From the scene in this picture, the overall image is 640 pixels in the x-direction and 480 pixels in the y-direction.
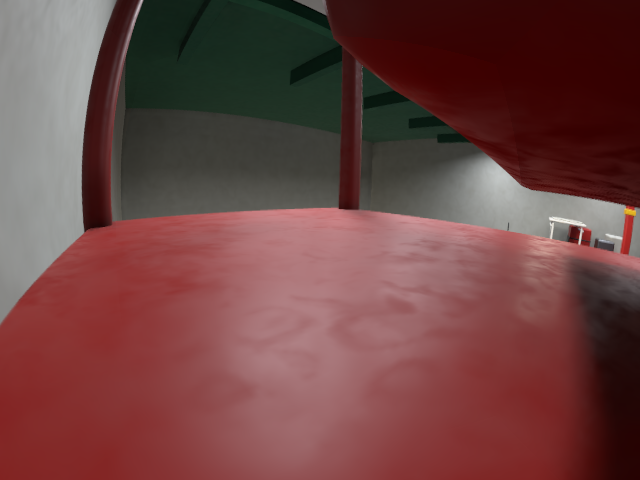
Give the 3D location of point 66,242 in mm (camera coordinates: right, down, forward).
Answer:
(-1283, 13, 869)

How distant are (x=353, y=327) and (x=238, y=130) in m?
8.633

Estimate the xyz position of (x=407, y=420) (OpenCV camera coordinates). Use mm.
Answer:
(19, 40, 46)

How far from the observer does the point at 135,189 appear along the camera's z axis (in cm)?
581.9

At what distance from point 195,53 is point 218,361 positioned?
16.290 ft

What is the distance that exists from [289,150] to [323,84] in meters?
4.039

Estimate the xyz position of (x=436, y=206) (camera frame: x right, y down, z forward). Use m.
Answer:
(4.715, -1.356, 9.746)

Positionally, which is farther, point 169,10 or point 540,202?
point 540,202

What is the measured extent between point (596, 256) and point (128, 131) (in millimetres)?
8158

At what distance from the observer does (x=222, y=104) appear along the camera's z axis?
618.2 centimetres

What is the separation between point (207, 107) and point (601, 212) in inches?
498.85

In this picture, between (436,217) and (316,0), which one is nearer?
(316,0)

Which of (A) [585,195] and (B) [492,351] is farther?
(A) [585,195]

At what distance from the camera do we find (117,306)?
0.086m

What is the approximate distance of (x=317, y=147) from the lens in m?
9.696

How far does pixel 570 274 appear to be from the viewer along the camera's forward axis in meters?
0.138

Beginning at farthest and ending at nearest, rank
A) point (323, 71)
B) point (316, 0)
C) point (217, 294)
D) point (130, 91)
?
point (130, 91), point (323, 71), point (316, 0), point (217, 294)

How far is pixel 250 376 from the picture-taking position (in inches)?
2.38

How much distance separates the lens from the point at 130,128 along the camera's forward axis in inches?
210.36

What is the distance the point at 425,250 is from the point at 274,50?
15.222 ft

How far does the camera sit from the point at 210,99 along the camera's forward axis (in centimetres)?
567.3

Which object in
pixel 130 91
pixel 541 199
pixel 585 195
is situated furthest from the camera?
pixel 541 199

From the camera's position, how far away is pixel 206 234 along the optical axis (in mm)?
256
